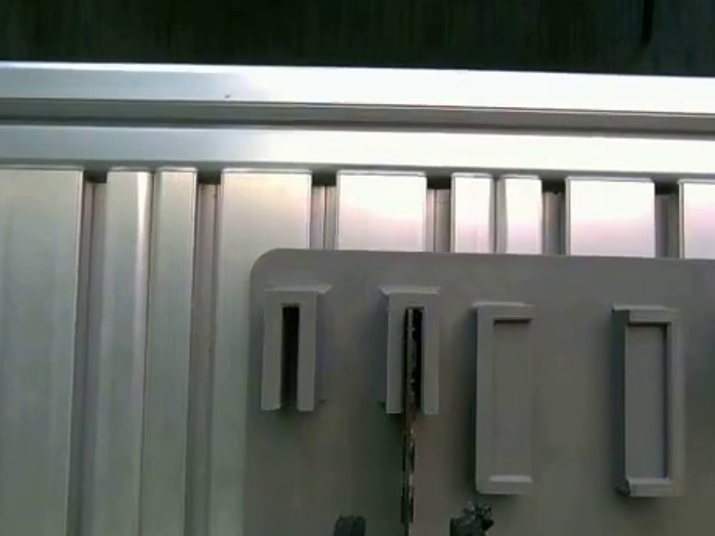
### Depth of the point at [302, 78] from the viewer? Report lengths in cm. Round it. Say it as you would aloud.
Twenty-two centimetres.

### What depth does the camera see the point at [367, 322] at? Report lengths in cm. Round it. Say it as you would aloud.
Twenty centimetres.

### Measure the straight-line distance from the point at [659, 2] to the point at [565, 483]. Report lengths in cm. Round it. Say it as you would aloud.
One hundred thirteen centimetres.

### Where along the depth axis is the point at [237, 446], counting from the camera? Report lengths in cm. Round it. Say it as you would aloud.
Twenty centimetres.

